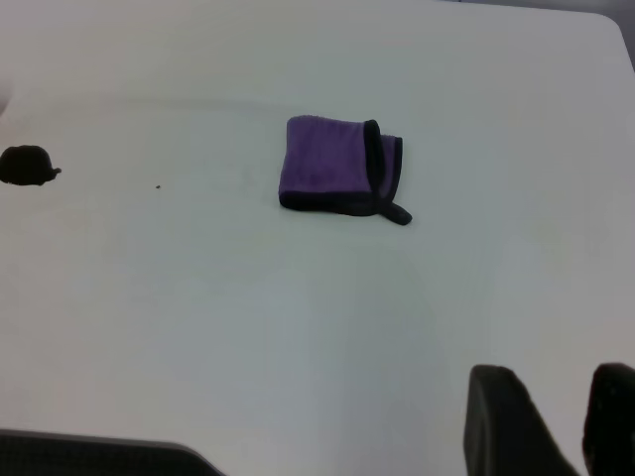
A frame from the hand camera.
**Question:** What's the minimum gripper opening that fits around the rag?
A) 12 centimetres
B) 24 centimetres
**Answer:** A

